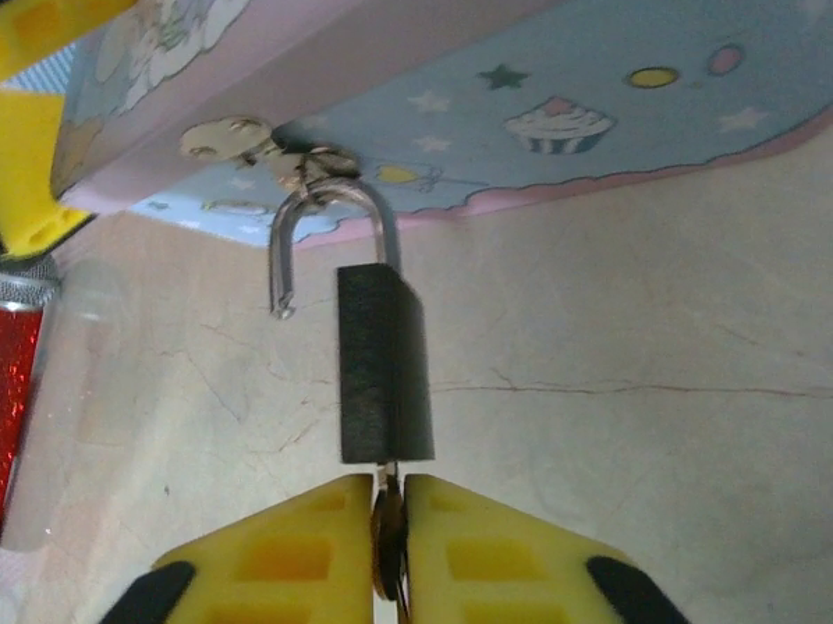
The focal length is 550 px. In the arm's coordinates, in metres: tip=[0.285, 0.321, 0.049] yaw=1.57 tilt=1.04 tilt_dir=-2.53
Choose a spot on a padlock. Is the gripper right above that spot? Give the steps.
Padlock: at (382, 357)
Going straight down, the gripper lands at: (508, 495)
Offset right in the image ≈ 0.012 m, ignoring height (the point only appears left of the landing spot because of the viewpoint)
Offset up in the image ≈ 0.021 m
Image right, in the arm's axes = (cos(yaw), sin(yaw)) = (cos(1.57), sin(1.57)) = (0.001, 1.000)
Image up, in the arm's axes = (-sin(yaw), cos(yaw)) = (-1.000, 0.001)
Move = offset right × image right + offset up × image up = 0.012 × (0.001, 1.000) + 0.021 × (-1.000, 0.001) = (-0.021, 0.012) m
Goal = tip + move = (0.285, 0.321) + (-0.021, 0.012) = (0.264, 0.333) m
Distance to move = √((-0.021)² + 0.012²) = 0.024 m
Lined up (within 0.02 m)? 0.024 ≥ 0.02, so no
